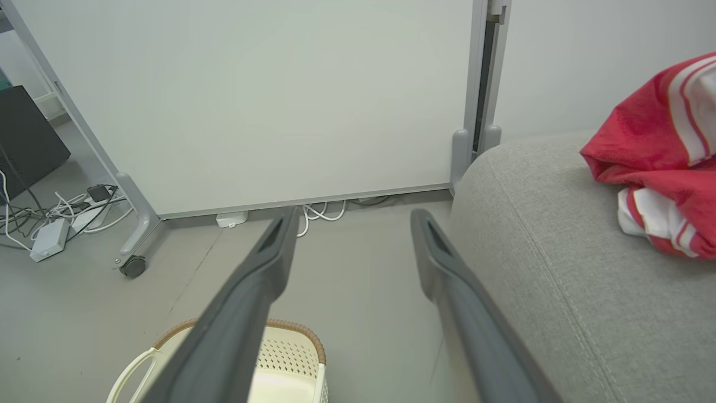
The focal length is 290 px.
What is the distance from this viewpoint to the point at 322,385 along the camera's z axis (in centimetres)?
36.2

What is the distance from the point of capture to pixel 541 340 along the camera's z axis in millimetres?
235

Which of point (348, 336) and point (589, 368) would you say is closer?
point (589, 368)

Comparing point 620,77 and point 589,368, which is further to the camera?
point 620,77

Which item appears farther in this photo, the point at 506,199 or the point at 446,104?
the point at 446,104

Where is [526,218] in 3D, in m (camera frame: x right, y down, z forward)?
(0.185, 0.019, 0.309)

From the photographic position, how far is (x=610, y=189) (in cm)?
29.0

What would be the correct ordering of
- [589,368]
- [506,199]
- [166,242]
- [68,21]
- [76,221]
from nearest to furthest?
[589,368], [506,199], [68,21], [166,242], [76,221]

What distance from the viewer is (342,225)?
2.780 feet

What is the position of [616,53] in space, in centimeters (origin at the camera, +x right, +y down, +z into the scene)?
(56.4, -32.3, 59.0)

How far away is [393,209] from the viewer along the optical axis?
0.88 meters

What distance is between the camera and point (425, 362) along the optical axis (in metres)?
0.52

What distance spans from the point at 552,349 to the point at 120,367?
79.6 cm

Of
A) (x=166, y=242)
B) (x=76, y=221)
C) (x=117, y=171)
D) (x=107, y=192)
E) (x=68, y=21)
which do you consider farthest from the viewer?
(x=107, y=192)

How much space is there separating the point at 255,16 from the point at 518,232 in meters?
0.62

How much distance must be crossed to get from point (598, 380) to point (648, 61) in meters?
0.76

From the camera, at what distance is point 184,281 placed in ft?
2.48

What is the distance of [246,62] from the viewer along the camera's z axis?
621mm

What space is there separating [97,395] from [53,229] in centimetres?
82.7

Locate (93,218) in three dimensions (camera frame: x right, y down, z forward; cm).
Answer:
(-101.9, 6.5, 104.2)

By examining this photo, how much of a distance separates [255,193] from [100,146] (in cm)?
42.9

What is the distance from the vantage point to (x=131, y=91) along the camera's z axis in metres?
0.66

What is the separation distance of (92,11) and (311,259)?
73.4 centimetres
